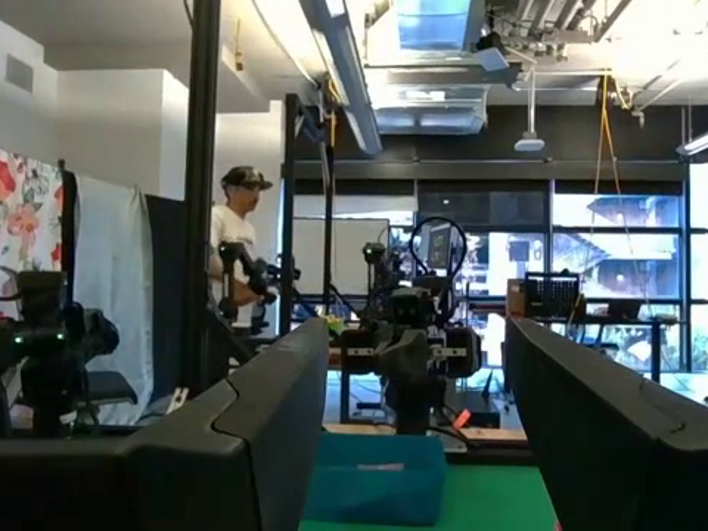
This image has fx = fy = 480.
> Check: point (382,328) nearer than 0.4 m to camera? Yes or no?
no
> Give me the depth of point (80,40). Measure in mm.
3921 mm
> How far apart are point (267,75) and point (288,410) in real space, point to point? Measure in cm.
458.4 cm
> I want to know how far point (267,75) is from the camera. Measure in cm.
426.6 cm
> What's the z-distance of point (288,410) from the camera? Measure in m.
0.072 m
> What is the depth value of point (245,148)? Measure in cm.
423.1 cm
